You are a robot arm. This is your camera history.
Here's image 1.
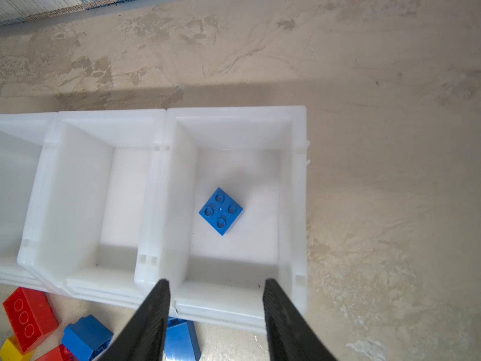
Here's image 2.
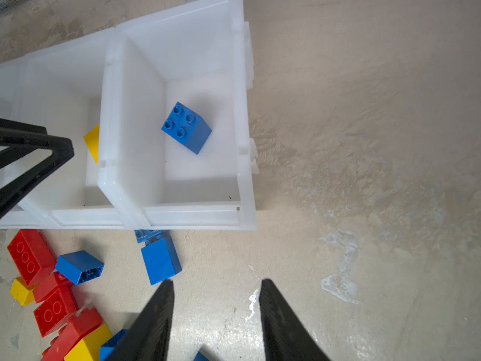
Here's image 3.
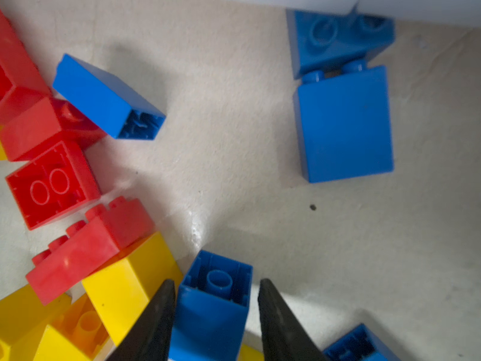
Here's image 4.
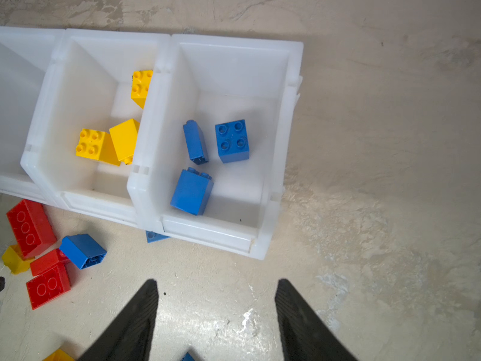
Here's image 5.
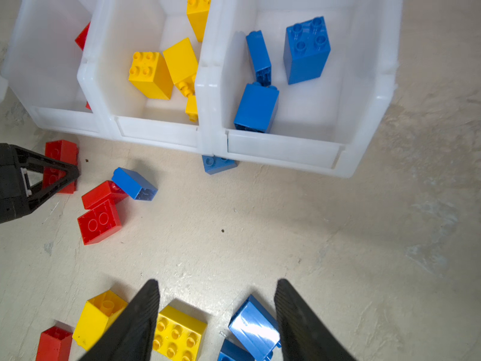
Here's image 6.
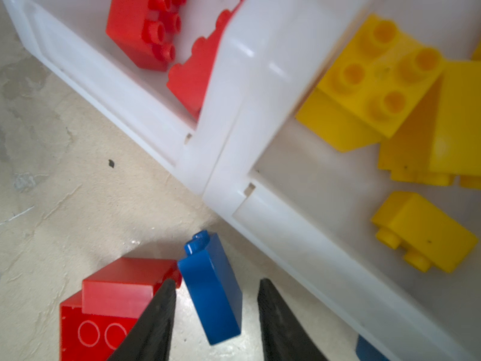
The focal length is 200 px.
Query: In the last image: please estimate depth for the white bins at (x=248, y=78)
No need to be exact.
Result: About 48 mm.
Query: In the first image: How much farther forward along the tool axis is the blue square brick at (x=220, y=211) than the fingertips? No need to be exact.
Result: About 101 mm.
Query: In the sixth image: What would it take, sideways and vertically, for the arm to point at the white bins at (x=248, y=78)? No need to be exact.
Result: Right: 8 mm / up: 86 mm.
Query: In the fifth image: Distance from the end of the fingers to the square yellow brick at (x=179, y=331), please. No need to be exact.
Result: About 136 mm.
